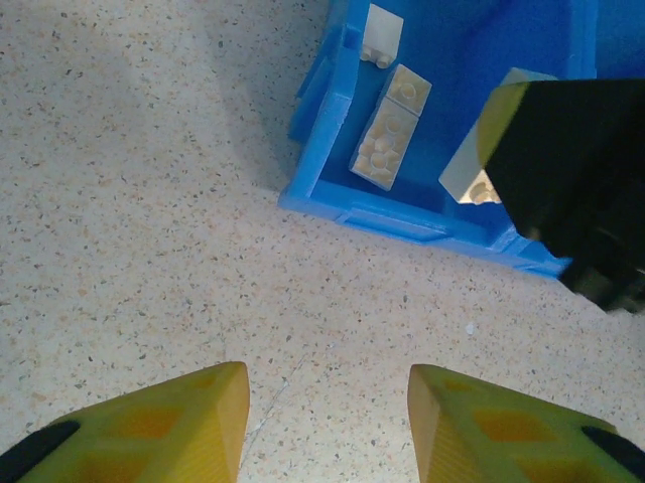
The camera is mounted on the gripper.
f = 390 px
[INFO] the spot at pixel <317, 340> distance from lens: 0.275 meters
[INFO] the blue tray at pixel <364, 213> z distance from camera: 0.244 meters
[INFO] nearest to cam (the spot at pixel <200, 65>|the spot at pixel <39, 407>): the spot at pixel <39, 407>
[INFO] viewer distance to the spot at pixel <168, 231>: 0.254 meters
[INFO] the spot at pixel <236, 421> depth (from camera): 0.082 meters
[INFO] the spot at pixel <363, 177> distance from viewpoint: 0.280 meters
